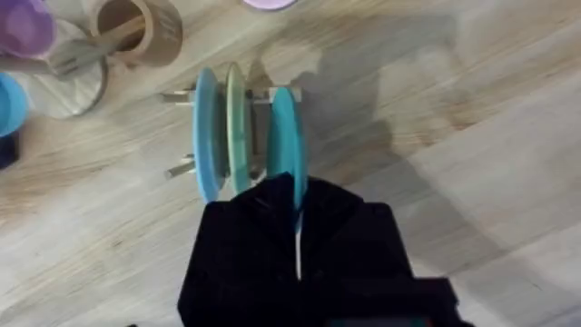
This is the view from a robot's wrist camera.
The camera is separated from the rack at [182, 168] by 32.3 centimeters.
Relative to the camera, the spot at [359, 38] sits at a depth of 32.4 centimeters.
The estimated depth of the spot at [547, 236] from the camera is 33.6 centimeters.
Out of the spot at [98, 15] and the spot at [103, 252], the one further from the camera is the spot at [103, 252].
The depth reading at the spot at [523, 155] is 32.7 centimeters.
